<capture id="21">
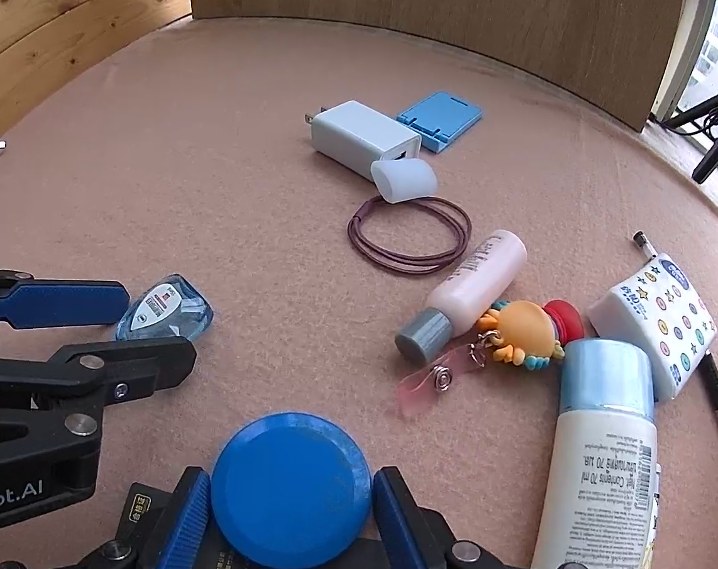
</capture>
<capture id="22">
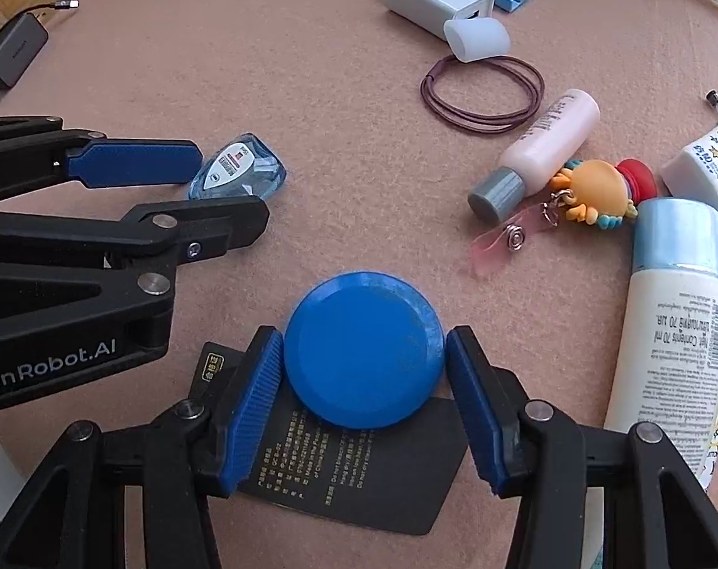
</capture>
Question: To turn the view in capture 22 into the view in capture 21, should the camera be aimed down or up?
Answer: up

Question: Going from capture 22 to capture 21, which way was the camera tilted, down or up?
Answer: up

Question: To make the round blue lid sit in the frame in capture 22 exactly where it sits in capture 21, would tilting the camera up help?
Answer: yes

